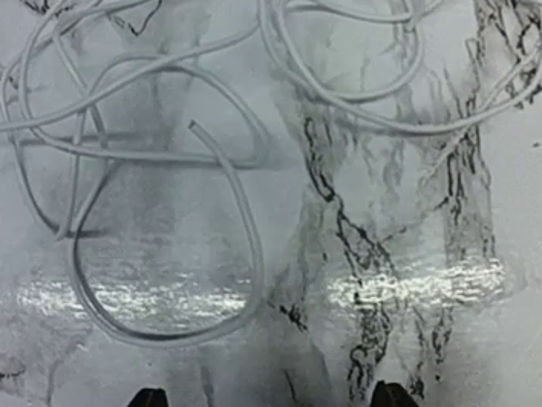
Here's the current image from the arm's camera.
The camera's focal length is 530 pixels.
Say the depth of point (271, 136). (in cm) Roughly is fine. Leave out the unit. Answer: 13
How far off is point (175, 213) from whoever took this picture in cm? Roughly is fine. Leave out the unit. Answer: 13
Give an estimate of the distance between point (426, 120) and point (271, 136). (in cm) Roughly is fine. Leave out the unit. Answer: 4
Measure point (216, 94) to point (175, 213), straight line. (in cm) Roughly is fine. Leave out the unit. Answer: 3
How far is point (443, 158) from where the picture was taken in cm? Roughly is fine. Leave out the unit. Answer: 13
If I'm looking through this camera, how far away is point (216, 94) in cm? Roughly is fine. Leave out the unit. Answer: 13
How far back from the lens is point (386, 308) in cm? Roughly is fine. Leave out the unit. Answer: 12
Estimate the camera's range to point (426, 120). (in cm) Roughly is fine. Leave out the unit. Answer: 13
